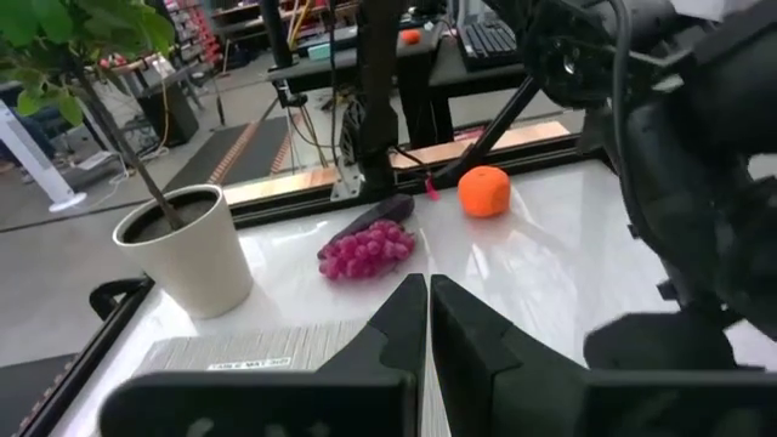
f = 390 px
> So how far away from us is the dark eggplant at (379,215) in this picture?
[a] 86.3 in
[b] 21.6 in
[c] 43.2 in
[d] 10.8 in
b
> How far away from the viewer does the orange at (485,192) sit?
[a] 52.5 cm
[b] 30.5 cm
a
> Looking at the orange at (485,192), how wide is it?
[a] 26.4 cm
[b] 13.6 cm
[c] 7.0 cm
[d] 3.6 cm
c
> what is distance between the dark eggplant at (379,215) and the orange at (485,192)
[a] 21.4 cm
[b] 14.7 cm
b
